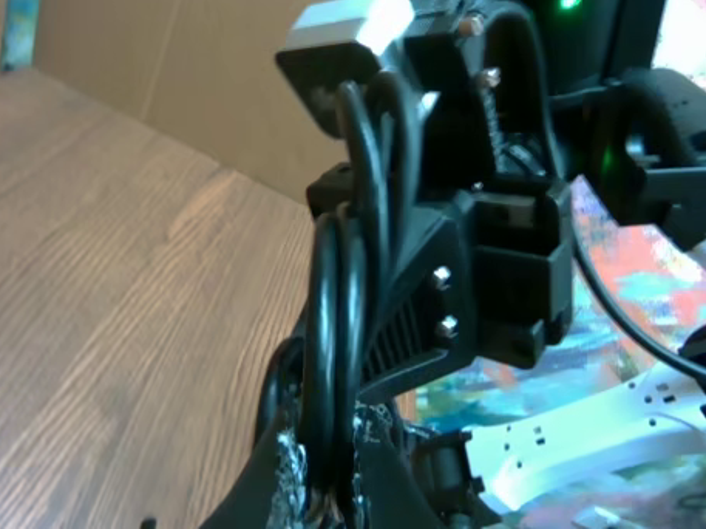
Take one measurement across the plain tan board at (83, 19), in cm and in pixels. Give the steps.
Physical size ≈ 21.2 cm
Endpoints: (40, 5), (163, 45)
Apparent size = √((163 - 40)² + (45 - 5)²) = 129 px
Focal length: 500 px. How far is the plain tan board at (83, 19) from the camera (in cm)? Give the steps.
Distance = focal length × physical size / apparent size = 500 × 21.2 / 129 = 82.2 cm
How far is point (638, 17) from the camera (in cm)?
20.3
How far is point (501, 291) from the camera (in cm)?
17.8
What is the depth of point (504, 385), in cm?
122.5
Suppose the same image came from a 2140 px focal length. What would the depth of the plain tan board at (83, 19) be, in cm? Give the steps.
Distance = focal length × physical size / apparent size = 2140 × 21.2 / 129 = 351.7 cm
